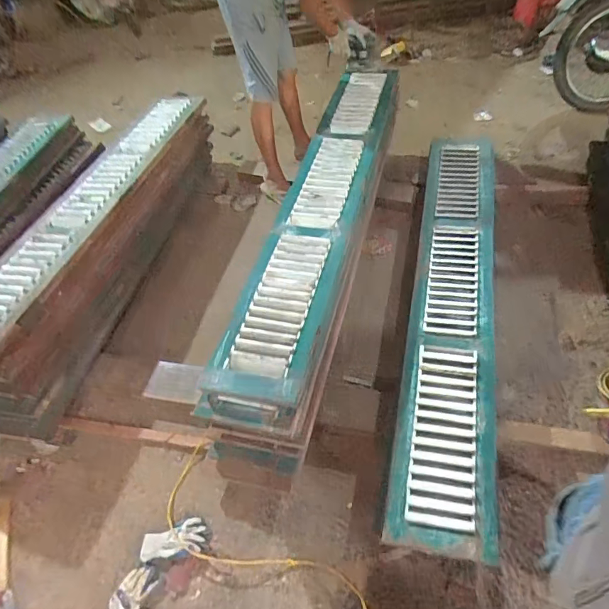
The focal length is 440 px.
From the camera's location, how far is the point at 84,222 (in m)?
1.645

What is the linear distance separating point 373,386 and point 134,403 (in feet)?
2.669

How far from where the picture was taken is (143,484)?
138.5 cm

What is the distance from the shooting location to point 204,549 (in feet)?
4.045

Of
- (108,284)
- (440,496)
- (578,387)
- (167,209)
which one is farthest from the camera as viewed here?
(167,209)

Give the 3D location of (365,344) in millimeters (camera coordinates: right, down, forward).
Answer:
(221, 142, 1533)

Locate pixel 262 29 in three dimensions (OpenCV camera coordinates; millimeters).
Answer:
(-173, -1163, 1863)

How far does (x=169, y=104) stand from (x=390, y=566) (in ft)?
6.810

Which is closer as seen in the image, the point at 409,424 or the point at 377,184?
the point at 409,424

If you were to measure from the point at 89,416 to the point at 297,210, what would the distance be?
100.9 centimetres

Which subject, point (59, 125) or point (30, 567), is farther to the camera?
point (59, 125)

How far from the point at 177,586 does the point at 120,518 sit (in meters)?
0.264

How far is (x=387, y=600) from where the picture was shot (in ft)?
3.598

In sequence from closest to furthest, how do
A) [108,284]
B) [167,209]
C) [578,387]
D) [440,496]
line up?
1. [440,496]
2. [578,387]
3. [108,284]
4. [167,209]

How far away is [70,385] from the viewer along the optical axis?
153.7 cm

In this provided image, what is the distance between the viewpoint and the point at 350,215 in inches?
60.98

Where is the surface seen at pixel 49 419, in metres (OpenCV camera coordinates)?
(-0.826, 0.376, 1.499)

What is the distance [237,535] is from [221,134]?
2.080 m

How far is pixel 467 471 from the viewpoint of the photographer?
1116 mm

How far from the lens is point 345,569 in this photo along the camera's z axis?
3.823 feet

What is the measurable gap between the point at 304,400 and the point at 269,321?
0.259 m

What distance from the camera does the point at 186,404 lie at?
152.2cm

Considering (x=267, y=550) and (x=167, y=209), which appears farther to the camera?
(x=167, y=209)
